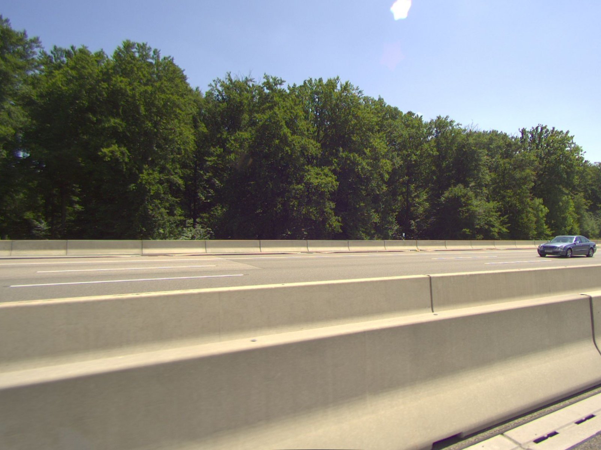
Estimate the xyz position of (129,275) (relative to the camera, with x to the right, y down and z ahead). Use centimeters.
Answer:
(-525, 150, 1166)

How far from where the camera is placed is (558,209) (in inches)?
2983

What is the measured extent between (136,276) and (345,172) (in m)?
44.6

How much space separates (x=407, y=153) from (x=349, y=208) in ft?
95.6

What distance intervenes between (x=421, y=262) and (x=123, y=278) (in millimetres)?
12966

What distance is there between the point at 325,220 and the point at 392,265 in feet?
90.7

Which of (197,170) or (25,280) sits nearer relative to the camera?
(25,280)

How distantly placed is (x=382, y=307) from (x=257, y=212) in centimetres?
5195

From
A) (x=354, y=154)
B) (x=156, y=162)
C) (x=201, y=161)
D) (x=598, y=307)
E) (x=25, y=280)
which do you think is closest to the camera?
(x=598, y=307)

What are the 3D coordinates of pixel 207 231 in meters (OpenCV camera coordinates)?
(-12.97, 0.87, 52.59)

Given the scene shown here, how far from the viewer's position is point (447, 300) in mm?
5293

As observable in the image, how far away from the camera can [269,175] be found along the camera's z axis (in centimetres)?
5014

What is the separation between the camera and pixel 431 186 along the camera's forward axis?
7088cm

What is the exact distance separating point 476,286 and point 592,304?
1.84 meters

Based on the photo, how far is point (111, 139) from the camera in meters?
37.5

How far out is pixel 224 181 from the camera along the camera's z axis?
4728cm

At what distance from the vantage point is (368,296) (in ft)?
15.2

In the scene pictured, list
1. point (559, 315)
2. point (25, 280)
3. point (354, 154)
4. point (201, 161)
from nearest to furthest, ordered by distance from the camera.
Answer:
point (559, 315), point (25, 280), point (354, 154), point (201, 161)

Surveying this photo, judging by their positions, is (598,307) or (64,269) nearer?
(598,307)

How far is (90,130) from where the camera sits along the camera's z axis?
126 feet

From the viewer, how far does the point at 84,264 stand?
15.0 metres

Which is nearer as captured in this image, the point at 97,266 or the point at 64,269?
the point at 64,269

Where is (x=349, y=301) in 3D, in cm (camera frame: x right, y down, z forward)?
(60, 91, 450)
